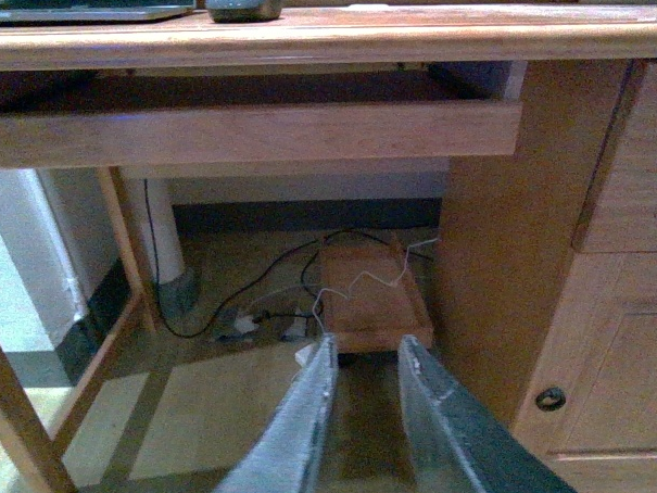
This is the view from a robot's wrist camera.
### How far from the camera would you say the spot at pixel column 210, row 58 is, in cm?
35.1 centimetres

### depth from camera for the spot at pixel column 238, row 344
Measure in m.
1.140 metres

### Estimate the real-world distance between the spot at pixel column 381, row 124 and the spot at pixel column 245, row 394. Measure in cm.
80.0 centimetres

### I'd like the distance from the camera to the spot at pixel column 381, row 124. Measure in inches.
14.7 inches

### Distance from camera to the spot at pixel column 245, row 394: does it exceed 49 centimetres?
yes

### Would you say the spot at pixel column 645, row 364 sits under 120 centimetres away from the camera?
yes

